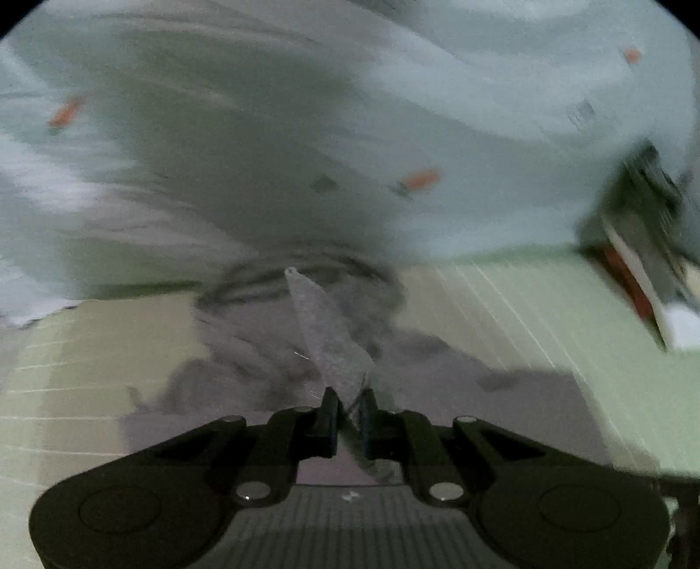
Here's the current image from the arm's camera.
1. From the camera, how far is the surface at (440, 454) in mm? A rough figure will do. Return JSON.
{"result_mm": 70}
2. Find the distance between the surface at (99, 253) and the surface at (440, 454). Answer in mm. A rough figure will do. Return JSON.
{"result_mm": 484}
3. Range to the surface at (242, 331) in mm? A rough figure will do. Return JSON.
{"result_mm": 354}
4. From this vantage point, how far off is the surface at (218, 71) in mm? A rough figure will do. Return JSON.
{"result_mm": 239}
